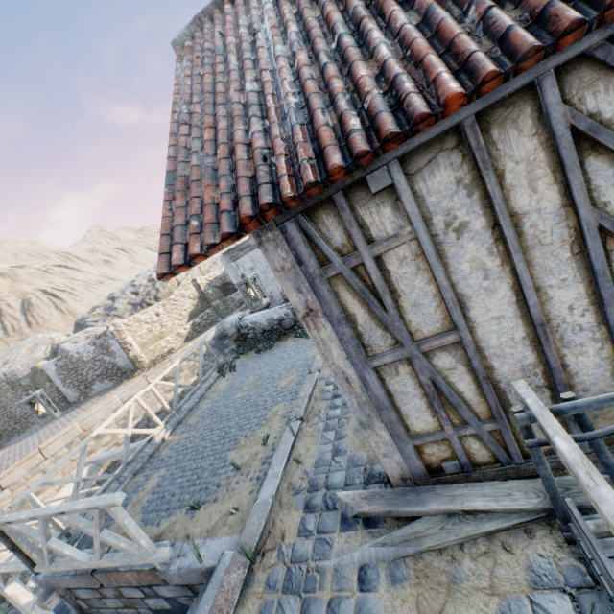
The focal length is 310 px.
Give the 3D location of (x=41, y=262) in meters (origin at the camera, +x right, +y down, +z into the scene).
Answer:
(-57.35, -9.65, 66.38)

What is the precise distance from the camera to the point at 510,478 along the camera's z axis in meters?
2.71

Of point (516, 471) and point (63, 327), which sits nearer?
point (516, 471)

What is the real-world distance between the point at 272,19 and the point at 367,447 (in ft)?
16.4

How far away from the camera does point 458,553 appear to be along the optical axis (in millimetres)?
2412

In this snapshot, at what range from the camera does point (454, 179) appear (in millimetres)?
2002

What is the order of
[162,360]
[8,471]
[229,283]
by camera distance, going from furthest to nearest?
[229,283] → [162,360] → [8,471]

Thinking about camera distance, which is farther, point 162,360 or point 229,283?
point 229,283

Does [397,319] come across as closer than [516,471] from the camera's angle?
Yes

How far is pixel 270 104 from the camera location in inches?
104

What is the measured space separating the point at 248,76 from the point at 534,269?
3.11m

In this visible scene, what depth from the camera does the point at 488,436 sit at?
2.61 meters

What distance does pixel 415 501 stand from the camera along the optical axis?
2.85 meters

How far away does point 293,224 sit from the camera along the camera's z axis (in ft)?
7.64

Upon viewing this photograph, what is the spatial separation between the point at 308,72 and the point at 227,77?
1.41 meters

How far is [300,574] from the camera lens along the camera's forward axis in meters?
2.87

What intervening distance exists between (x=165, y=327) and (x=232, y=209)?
19.2 m

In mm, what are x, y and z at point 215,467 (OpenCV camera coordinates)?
(-1539, 2699, 5156)

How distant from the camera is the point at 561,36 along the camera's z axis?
1527mm

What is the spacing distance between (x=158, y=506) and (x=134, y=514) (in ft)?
1.70

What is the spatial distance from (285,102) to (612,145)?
2.23m

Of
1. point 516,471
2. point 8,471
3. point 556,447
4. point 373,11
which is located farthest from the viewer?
point 8,471

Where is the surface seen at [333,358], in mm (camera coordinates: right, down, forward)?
(232, 452, 2705)
